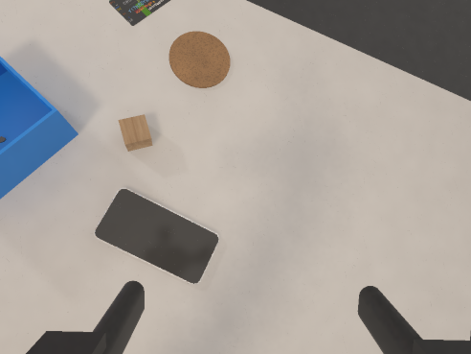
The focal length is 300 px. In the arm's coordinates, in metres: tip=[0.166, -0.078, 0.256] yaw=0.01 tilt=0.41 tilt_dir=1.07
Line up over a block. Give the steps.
Block: pixel (135, 132)
Spot straight below the gripper: (196, 257)
Gap right in the picture ≈ -0.091 m
Gap up in the picture ≈ 0.160 m
Picture right, in the arm's axes = (cos(yaw), sin(yaw)) = (cos(0.01), sin(0.01)) = (1.000, 0.010)
Picture up, in the arm's axes = (-sin(yaw), cos(yaw)) = (-0.010, 1.000)
Move = gap right × picture right + gap up × picture up = -0.091 × (1.000, 0.010) + 0.160 × (-0.010, 1.000) = (-0.093, 0.159) m
Target = tip + move = (0.166, -0.078) + (-0.093, 0.159) = (0.073, 0.081) m
Distance to move = √((-0.093)² + 0.159²) = 0.184 m
Lined up already (within 0.02 m)? 0.184 ≥ 0.02, so no
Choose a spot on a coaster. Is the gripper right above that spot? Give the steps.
Coaster: pixel (199, 59)
Spot straight below the gripper: (196, 257)
Gap right in the picture ≈ -0.009 m
Gap up in the picture ≈ 0.297 m
Picture right, in the arm's axes = (cos(yaw), sin(yaw)) = (cos(0.01), sin(0.01)) = (1.000, 0.010)
Picture up, in the arm's axes = (-sin(yaw), cos(yaw)) = (-0.010, 1.000)
Move = gap right × picture right + gap up × picture up = -0.009 × (1.000, 0.010) + 0.297 × (-0.010, 1.000) = (-0.012, 0.297) m
Target = tip + move = (0.166, -0.078) + (-0.012, 0.297) = (0.154, 0.219) m
Distance to move = √((-0.012)² + 0.297²) = 0.297 m
Lined up (within 0.02 m)? 0.297 ≥ 0.02, so no
